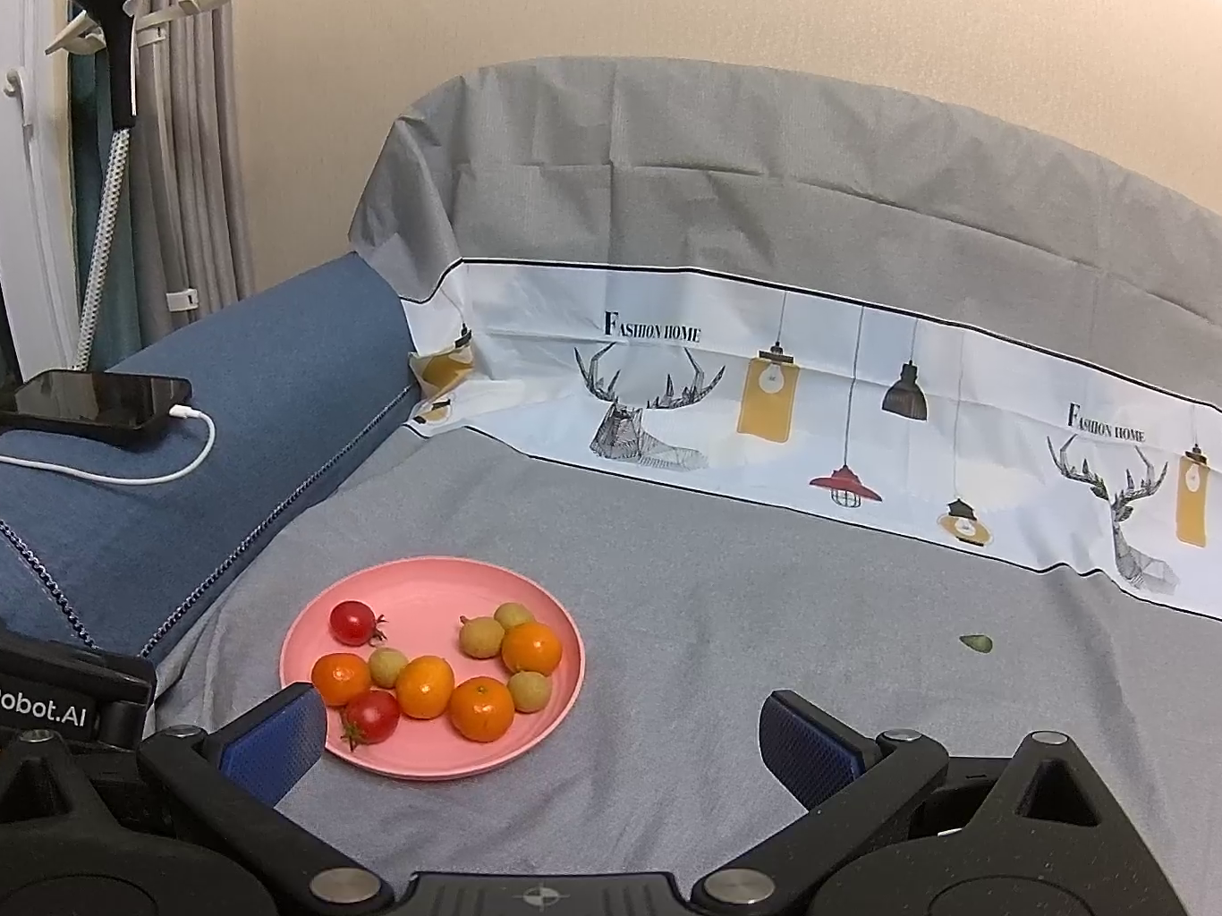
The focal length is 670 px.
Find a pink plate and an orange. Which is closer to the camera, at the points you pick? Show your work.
Pink plate: at (423, 596), depth: about 49.0 cm
Orange: at (483, 708), depth: about 38.2 cm
Comparison: 38.2 < 49.0
Closer: orange
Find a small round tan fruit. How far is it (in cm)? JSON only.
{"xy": [528, 688], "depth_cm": 40.5}
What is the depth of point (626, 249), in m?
0.723
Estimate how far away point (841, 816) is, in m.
0.068
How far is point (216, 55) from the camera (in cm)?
80.5
